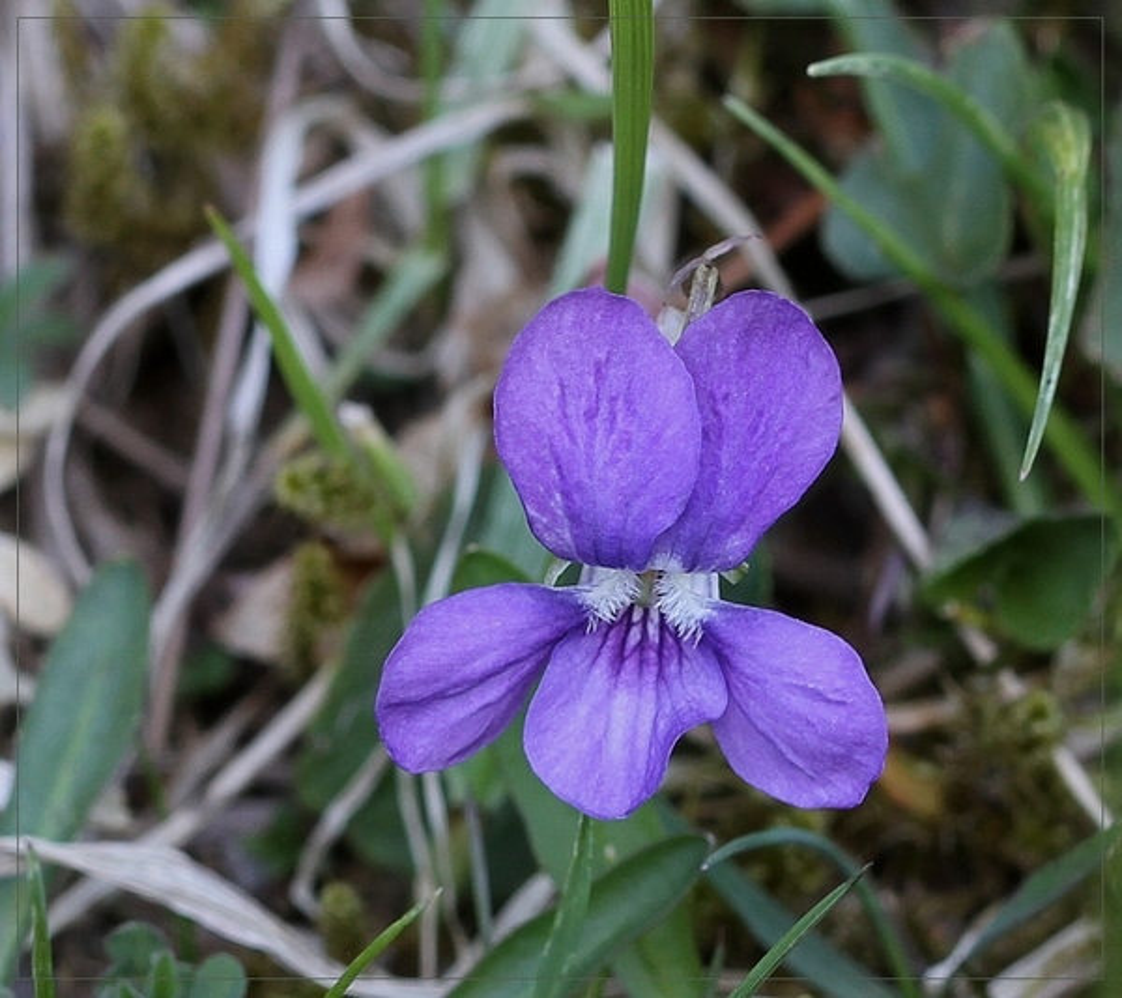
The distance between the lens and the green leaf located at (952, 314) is 11.3 centimeters.
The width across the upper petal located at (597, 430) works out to 0.8 centimeters.
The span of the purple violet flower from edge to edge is 2.0 centimeters.
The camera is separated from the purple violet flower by 8.6 centimeters.
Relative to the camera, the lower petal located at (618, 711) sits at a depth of 8.3 centimeters.
